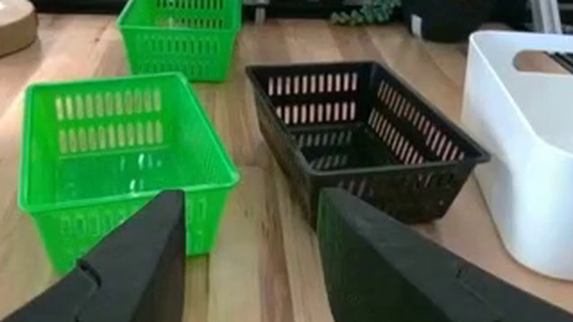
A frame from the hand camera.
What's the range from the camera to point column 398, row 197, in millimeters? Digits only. 361
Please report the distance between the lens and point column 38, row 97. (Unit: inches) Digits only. 15
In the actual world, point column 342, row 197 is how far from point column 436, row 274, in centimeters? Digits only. 3
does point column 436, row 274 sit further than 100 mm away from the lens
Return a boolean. false
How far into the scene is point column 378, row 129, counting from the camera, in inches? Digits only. 19
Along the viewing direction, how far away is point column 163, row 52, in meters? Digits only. 0.53
